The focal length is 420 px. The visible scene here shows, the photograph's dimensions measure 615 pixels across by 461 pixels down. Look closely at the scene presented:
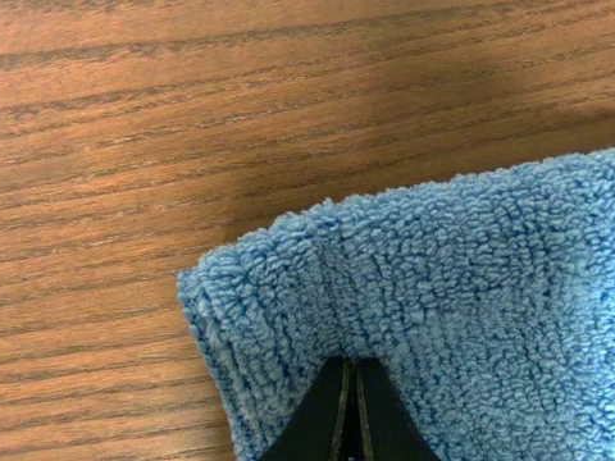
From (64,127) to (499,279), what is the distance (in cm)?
11.3

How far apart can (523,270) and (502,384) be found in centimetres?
2.7

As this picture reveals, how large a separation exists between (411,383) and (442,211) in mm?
40

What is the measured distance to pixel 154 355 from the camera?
10.6 centimetres

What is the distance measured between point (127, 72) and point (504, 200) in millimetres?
97

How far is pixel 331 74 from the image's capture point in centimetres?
10.3

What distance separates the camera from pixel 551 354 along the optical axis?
8.8 cm

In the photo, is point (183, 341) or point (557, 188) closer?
point (557, 188)

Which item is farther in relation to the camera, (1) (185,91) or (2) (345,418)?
(1) (185,91)

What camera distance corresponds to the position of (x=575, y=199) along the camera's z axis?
0.272ft

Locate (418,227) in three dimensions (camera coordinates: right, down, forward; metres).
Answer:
(0.024, -0.001, 0.088)

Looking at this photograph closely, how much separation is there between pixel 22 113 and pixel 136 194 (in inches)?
1.47

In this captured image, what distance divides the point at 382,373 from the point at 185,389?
0.166 feet

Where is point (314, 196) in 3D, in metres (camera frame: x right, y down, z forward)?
(0.002, -0.008, 0.102)

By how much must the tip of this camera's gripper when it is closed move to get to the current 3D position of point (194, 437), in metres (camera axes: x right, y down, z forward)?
(-0.036, 0.016, 0.008)

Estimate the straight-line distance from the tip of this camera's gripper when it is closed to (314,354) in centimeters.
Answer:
1.0

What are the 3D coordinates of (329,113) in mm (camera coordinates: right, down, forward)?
(6, -29, 102)

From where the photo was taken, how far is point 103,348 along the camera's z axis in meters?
0.11

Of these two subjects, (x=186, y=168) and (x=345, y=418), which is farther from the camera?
(x=186, y=168)

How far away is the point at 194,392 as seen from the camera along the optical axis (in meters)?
0.10

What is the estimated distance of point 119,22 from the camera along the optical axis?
0.11m

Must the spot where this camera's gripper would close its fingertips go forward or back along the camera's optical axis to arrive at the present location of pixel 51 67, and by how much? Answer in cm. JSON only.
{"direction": "forward", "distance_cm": 1.9}

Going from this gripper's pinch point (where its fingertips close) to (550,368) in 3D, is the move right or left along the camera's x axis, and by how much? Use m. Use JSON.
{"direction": "right", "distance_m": 0.045}

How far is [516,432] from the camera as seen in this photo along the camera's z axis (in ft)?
0.30

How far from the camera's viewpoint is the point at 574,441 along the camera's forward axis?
0.09 m
